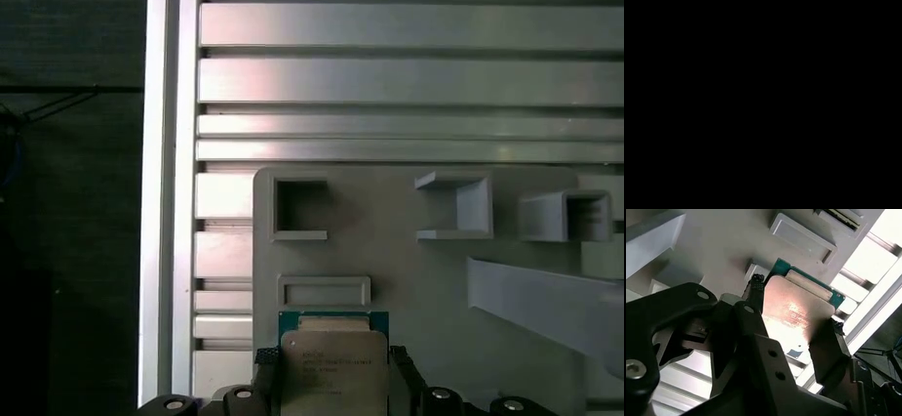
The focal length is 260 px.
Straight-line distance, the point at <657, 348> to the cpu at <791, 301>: 79 millimeters.
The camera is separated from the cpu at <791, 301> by 145 millimeters.
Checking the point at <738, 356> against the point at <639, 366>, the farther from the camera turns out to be the point at <738, 356>.
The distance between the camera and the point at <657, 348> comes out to 89 millimeters.
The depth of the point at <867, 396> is 89 millimeters.
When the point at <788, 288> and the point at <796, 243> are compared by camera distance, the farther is the point at <796, 243>.
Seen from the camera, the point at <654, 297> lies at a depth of 93 millimeters.
